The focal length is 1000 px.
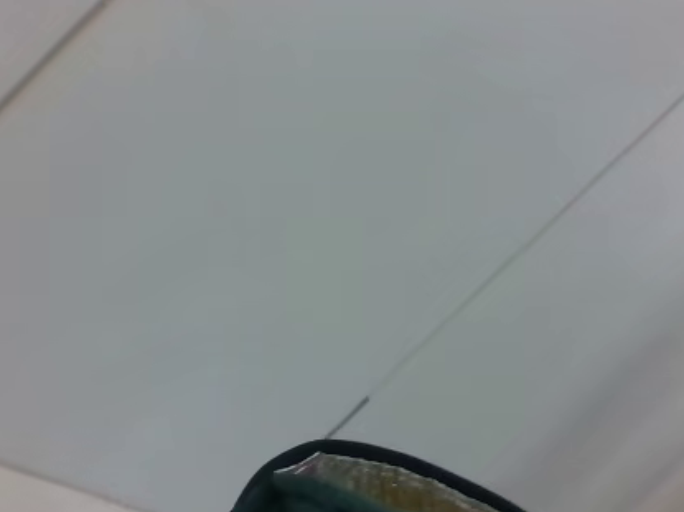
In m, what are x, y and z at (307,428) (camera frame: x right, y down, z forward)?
(-0.023, 0.117, 0.669)

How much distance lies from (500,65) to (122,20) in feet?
0.760

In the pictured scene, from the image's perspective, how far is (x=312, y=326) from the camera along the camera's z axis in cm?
59.7

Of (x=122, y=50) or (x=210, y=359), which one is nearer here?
(x=122, y=50)

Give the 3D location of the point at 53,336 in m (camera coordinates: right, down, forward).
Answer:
(-0.137, 0.038, 0.472)

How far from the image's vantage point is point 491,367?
782 millimetres

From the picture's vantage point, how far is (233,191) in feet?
1.587

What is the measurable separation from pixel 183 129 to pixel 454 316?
0.310m

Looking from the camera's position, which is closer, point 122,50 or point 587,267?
point 122,50

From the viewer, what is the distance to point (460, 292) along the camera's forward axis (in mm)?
679

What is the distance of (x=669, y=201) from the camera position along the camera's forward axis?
78.1cm

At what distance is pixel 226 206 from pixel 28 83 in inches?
5.09

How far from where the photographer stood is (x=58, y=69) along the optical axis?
0.386 m

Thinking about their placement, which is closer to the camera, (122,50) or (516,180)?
(122,50)

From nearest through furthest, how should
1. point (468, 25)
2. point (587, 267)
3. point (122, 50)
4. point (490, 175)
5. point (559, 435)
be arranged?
point (122, 50)
point (468, 25)
point (490, 175)
point (587, 267)
point (559, 435)

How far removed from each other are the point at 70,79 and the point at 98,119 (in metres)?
0.024

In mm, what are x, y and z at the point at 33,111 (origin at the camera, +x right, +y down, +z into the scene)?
(-120, -56, 390)

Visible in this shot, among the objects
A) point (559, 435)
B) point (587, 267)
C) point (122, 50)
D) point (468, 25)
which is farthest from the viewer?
point (559, 435)

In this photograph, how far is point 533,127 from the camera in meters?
0.606

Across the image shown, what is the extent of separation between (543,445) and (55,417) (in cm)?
56.9

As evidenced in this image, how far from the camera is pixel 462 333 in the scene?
716 mm

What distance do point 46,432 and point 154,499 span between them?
0.122 meters

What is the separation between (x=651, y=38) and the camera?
2.040 feet
